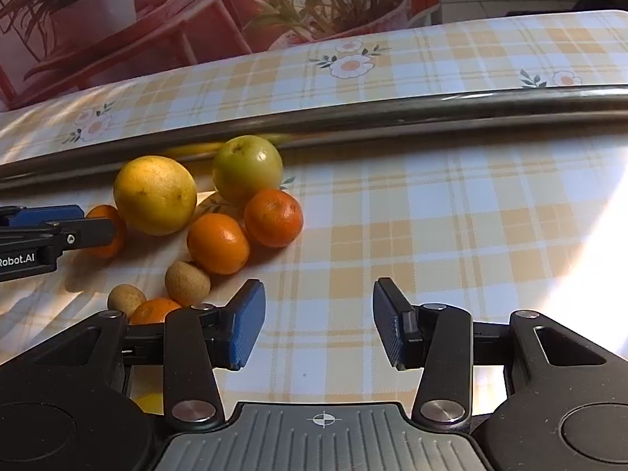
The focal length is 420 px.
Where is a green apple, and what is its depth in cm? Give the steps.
Pixel: (248, 161)
Endpoints: (213, 182), (277, 152)
Size in the image = √((277 − 213)² + (182 − 152)²) = 71 px
Physical size ≈ 4.7 cm
Depth = focal length × physical size / size in the image = 420 × 4.7 / 71 = 27.8 cm
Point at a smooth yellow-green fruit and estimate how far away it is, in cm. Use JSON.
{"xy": [154, 189], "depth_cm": 25.2}
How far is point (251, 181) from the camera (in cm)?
26.1
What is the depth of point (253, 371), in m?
0.215
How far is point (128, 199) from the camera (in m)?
0.254
